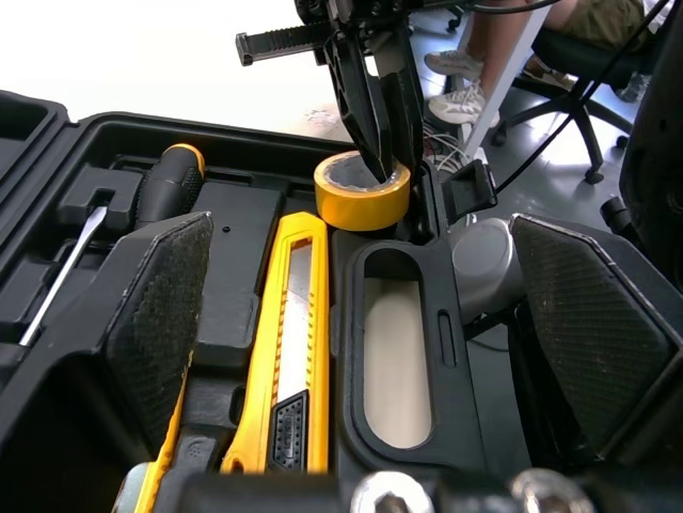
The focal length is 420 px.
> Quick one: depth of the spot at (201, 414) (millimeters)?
Around 150 millimeters.
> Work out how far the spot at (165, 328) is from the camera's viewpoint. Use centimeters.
7.2 centimeters, roughly.
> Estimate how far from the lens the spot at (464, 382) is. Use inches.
About 6.4 inches.
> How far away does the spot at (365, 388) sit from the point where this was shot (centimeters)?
I'd say 17.0 centimeters.
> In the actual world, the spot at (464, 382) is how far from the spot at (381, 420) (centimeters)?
It comes to 3.6 centimeters.
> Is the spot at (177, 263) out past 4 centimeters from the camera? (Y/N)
Y
